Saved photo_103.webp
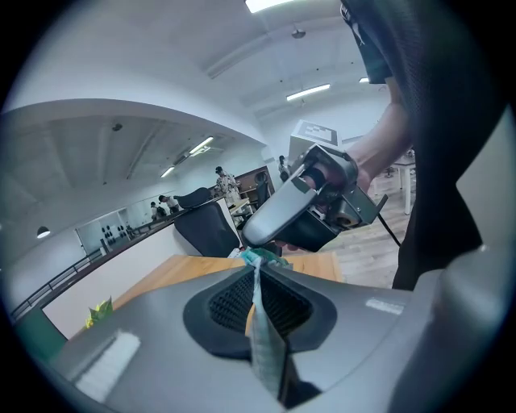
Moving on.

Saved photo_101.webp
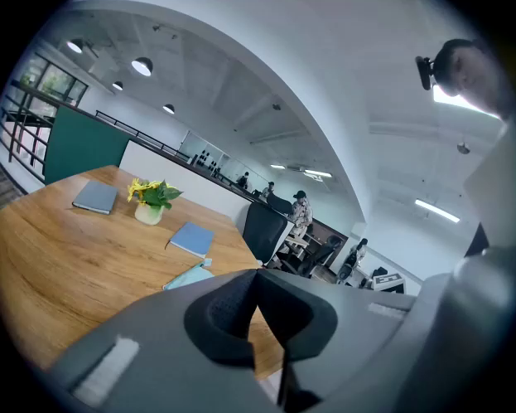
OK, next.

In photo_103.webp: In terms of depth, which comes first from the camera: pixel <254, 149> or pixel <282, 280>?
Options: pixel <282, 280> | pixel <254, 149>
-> pixel <282, 280>
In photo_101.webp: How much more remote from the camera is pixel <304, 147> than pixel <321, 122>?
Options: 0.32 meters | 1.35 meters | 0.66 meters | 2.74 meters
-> 2.74 meters
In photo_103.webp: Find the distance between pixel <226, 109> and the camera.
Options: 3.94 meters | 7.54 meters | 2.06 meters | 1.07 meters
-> 2.06 meters
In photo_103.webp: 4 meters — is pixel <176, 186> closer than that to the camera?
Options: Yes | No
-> No
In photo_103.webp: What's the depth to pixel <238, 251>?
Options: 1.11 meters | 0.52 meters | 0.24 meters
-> 1.11 meters
